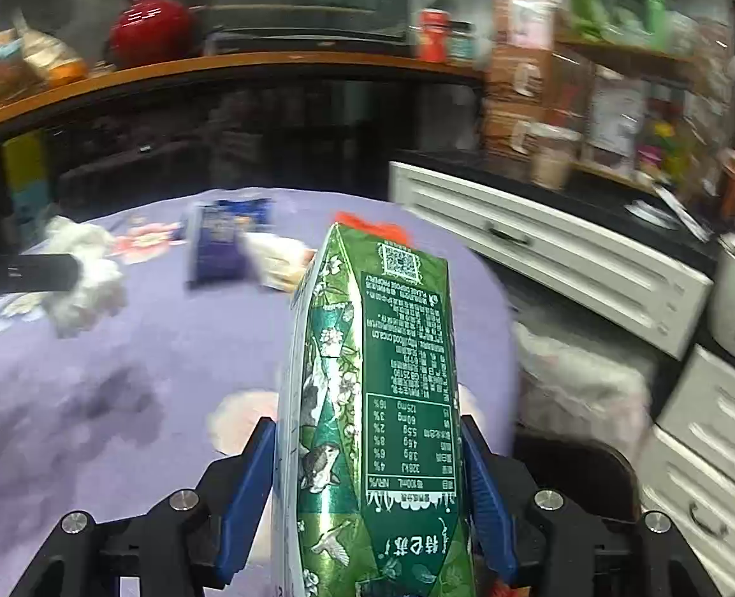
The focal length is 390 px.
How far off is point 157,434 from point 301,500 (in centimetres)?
17.3

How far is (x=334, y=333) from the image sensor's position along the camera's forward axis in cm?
9.8

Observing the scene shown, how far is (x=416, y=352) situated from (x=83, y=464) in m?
0.213

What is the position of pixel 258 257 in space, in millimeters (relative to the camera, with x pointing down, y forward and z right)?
(-39, 356, -101)

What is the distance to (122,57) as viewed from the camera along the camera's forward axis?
74.1 centimetres

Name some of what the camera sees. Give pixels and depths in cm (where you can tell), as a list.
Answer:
- red vase [149,15]
- green drink carton [378,442]: 8.6 cm

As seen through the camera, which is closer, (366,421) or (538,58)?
(366,421)

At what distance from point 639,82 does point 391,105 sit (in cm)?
103.3

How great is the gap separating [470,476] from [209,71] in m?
0.846

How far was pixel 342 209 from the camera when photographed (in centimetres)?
58.2

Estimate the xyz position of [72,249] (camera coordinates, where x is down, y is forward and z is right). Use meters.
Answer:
(-0.029, 0.165, -0.157)

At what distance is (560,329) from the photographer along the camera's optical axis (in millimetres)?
771

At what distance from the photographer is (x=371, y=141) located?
1.578 metres

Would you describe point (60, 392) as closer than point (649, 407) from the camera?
Yes

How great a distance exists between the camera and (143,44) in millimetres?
728

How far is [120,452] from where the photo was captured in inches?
7.38

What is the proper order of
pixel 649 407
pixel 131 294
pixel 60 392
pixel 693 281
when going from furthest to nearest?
pixel 649 407 > pixel 693 281 > pixel 131 294 > pixel 60 392

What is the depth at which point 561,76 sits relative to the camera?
31.45 inches
